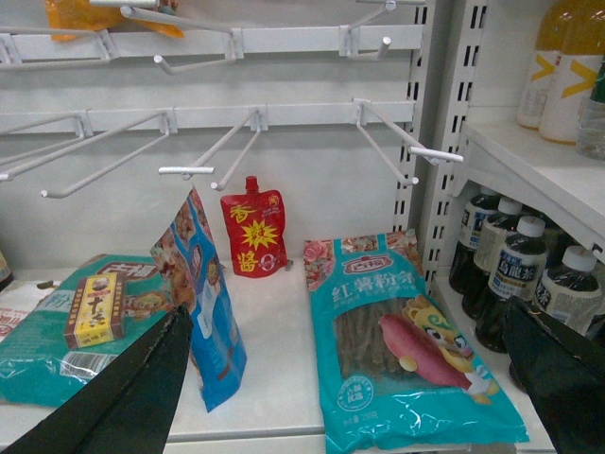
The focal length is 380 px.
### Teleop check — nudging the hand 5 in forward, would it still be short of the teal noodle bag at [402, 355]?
yes

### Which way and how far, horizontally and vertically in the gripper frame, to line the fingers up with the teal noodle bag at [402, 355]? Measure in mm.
It's 100 mm right and 273 mm down in the gripper's frame.

